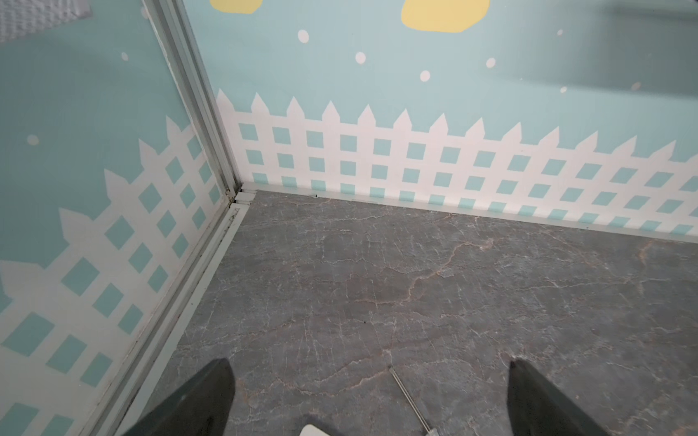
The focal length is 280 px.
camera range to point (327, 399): 31.5 centimeters
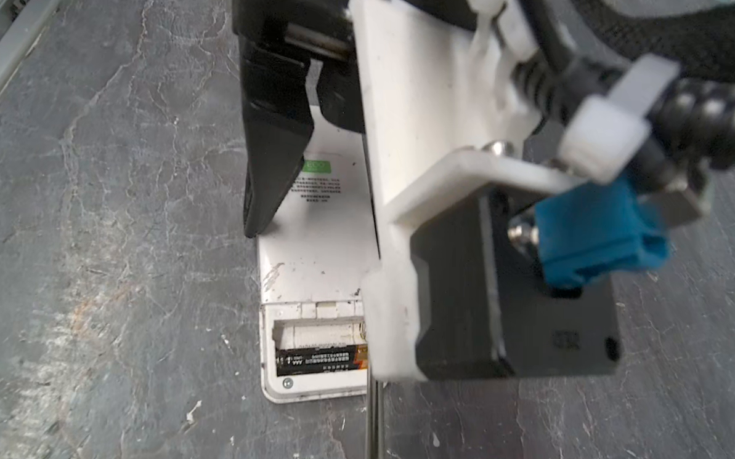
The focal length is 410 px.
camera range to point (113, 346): 16.1 centimeters
